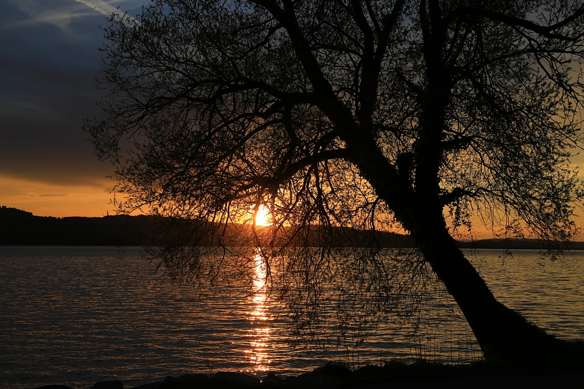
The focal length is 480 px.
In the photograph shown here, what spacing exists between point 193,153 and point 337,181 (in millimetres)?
3755

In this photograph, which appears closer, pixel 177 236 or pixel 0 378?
pixel 177 236

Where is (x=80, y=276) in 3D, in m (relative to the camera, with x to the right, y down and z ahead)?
(-33.90, 13.22, 76.31)

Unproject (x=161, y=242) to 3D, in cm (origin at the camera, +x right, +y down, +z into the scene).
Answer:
(-340, 126, 1239)

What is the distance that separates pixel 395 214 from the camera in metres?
11.2

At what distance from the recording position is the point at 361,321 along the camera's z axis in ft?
41.2

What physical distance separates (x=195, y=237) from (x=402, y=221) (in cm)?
525

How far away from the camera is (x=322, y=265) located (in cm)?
1209

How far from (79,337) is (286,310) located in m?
15.5

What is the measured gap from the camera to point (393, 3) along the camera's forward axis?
12984mm

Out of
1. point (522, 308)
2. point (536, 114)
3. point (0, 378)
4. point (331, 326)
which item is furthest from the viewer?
point (522, 308)

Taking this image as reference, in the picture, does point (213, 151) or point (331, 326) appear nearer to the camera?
point (213, 151)

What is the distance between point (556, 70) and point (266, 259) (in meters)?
8.60

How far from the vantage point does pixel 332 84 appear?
1286 cm

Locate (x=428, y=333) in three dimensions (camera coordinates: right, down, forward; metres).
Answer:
(7.85, 7.97, 27.25)

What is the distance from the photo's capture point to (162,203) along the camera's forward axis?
40.5 feet

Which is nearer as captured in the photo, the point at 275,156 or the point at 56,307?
the point at 275,156

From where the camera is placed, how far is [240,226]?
1264cm

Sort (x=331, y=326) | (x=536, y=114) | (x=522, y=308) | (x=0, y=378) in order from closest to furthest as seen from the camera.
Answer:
1. (x=536, y=114)
2. (x=0, y=378)
3. (x=331, y=326)
4. (x=522, y=308)

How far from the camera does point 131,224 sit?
50.3ft

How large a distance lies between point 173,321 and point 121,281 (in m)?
39.9

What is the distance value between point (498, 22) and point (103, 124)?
11.0 meters

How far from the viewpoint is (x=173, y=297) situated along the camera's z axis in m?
49.6
